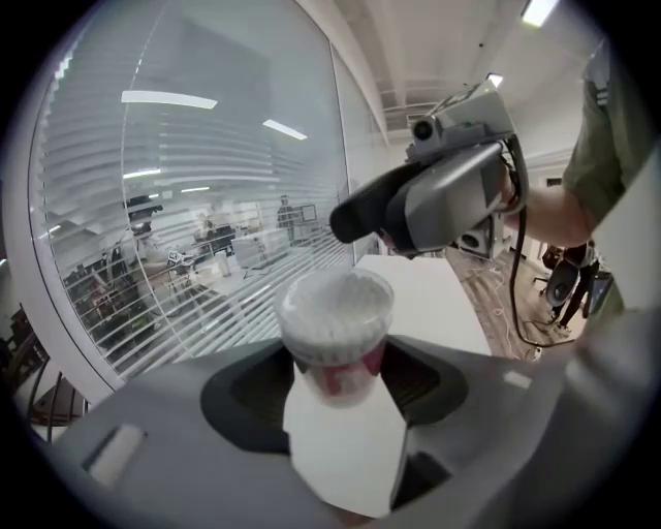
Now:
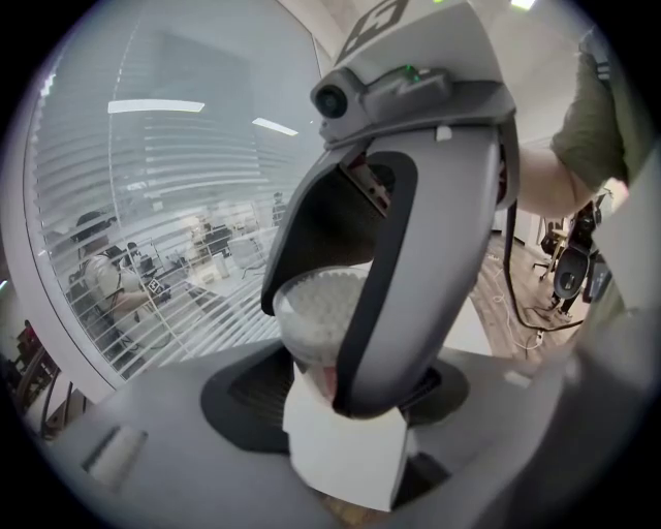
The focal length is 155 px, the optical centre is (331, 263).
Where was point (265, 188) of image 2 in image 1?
[276, 188]
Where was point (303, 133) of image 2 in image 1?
[312, 138]
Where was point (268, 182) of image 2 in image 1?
[278, 182]
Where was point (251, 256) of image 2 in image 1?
[254, 257]
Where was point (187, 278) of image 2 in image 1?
[188, 274]
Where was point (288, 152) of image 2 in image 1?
[298, 154]
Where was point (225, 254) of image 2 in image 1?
[228, 253]
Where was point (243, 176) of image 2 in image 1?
[253, 174]
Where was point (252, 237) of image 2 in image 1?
[256, 237]
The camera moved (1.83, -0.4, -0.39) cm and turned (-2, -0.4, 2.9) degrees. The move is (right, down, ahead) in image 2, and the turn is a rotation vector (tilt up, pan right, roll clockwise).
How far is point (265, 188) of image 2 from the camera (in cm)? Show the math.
In image 1: (276, 188)
Lens distortion: too large to triangulate
Depth: about 42.0 cm
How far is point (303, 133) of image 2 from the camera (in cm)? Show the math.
In image 1: (312, 138)
Lens distortion: too large to triangulate
Depth: about 53.4 cm
